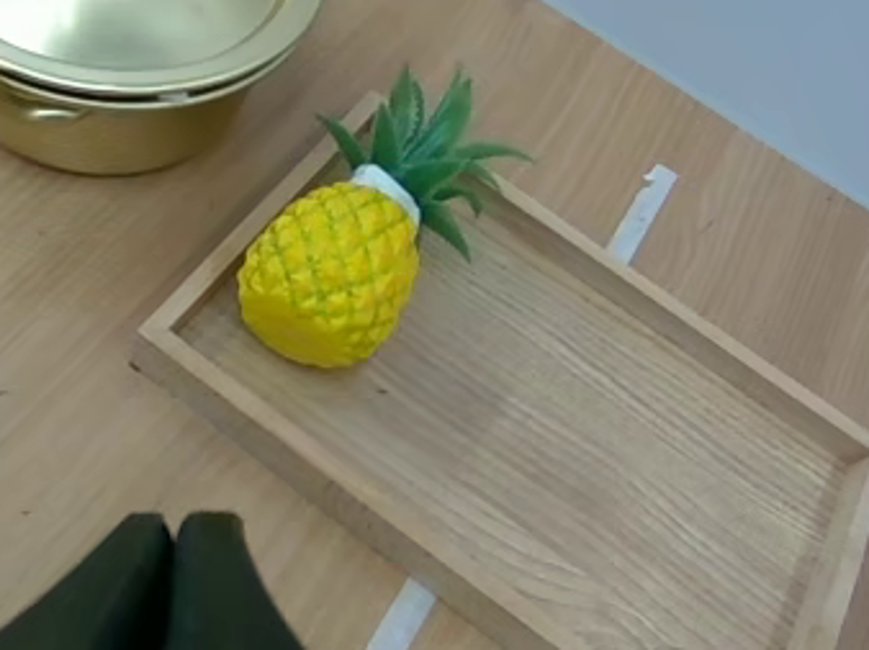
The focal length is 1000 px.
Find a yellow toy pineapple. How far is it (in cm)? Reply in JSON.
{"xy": [327, 276], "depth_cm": 33.0}
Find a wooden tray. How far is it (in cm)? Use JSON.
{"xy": [631, 499], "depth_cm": 37.7}
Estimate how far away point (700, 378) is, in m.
0.412
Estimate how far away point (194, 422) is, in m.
0.363
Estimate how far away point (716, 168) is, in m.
0.494
